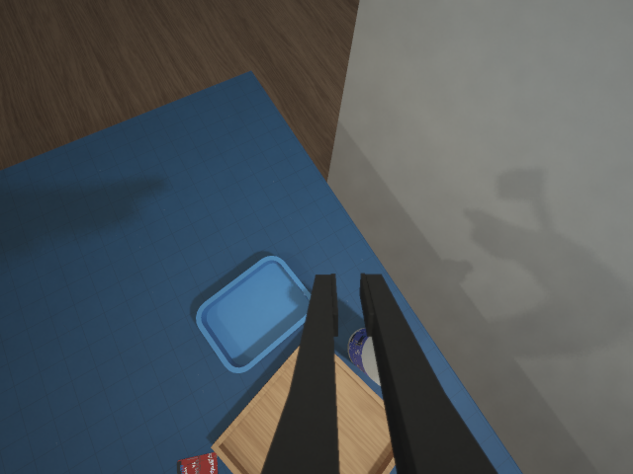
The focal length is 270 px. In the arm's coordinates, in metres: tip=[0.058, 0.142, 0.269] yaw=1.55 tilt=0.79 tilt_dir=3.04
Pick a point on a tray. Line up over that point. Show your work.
Tray: at (253, 313)
Spot straight below the gripper: (315, 310)
Gap right in the image ≈ -0.099 m
Gap up in the image ≈ -0.005 m
Image right, in the arm's axes = (cos(yaw), sin(yaw)) = (cos(1.55), sin(1.55)) = (0.021, 1.000)
Image up, in the arm's axes = (-sin(yaw), cos(yaw)) = (-1.000, 0.021)
Move = gap right × image right + gap up × image up = -0.099 × (0.021, 1.000) + (-0.005) × (-1.000, 0.021) = (0.003, -0.099) m
Goal = tip + move = (0.058, 0.142) + (0.003, -0.099) = (0.061, 0.043) m
Distance to move = √(0.003² + (-0.099)²) = 0.099 m
Already lined up (within 0.02 m)? 0.099 ≥ 0.02, so no
